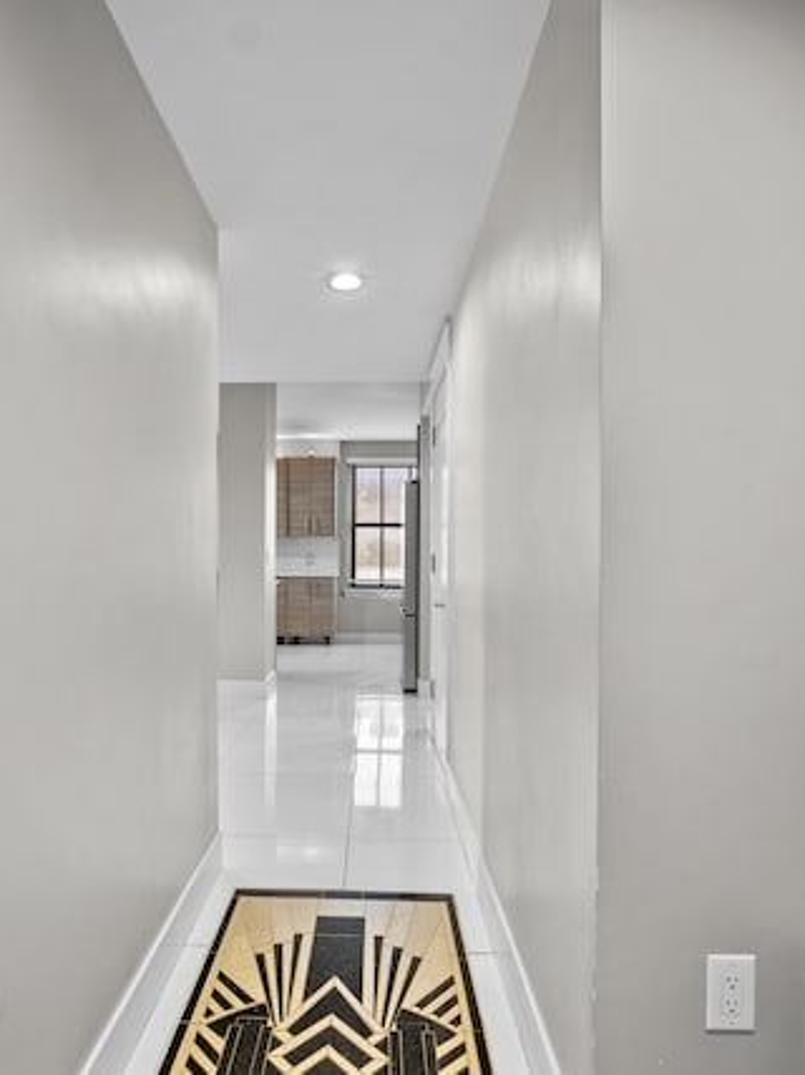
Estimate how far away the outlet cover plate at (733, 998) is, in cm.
158.0
